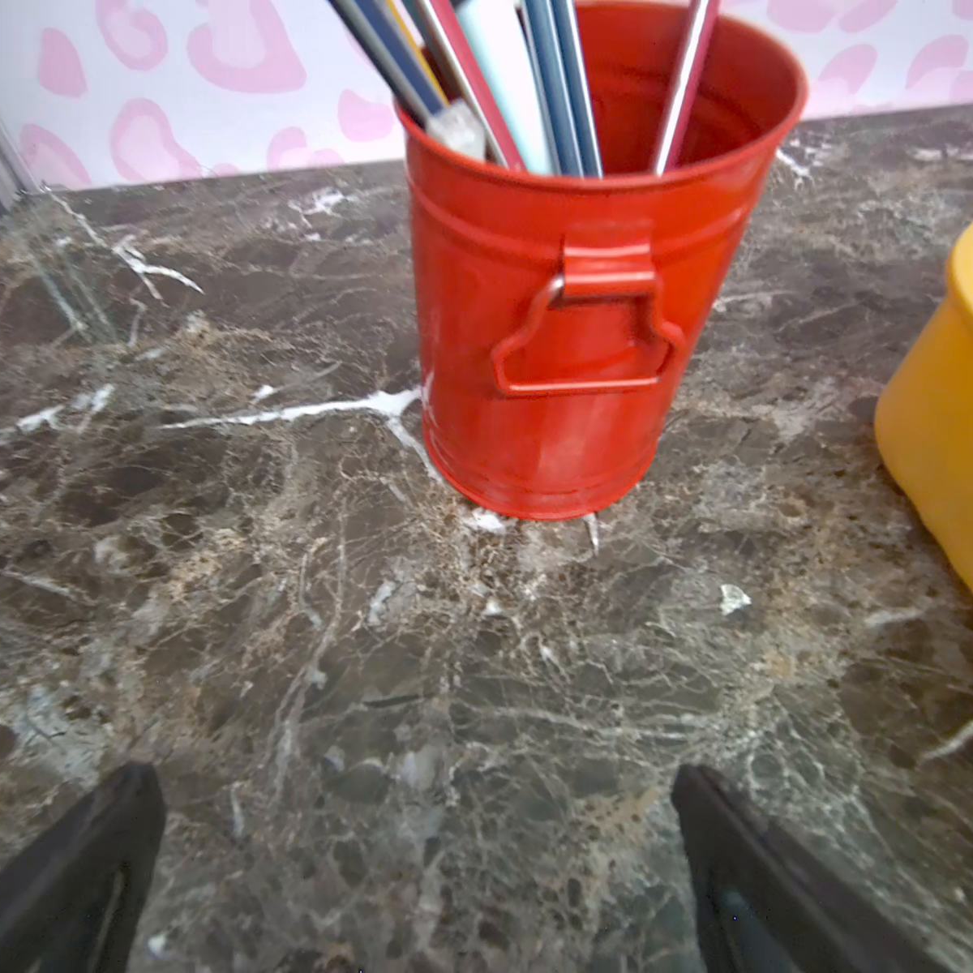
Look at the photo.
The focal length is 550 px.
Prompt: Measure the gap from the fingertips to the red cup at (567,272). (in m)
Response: I'd put it at 0.099m.

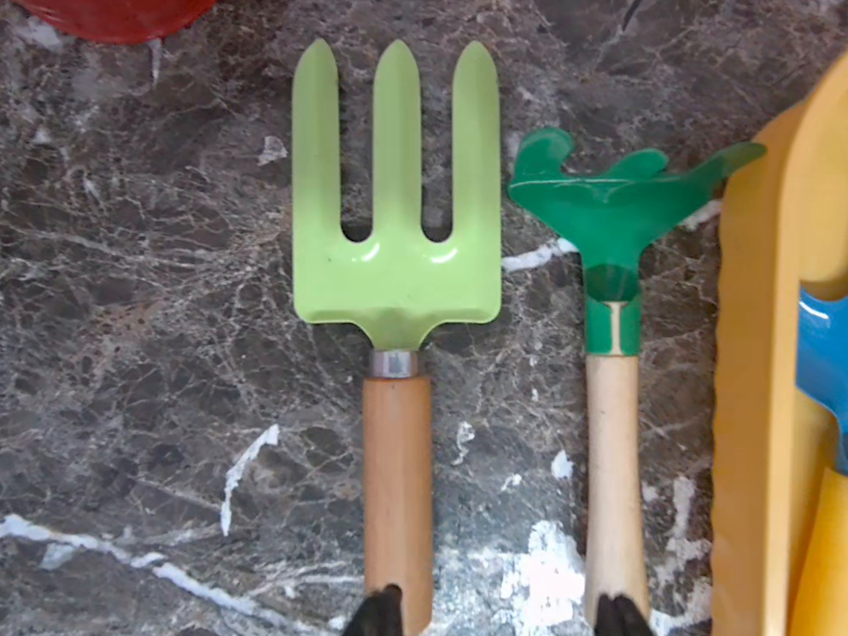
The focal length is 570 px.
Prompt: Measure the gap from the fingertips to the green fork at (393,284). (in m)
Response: I'd put it at 0.120m.

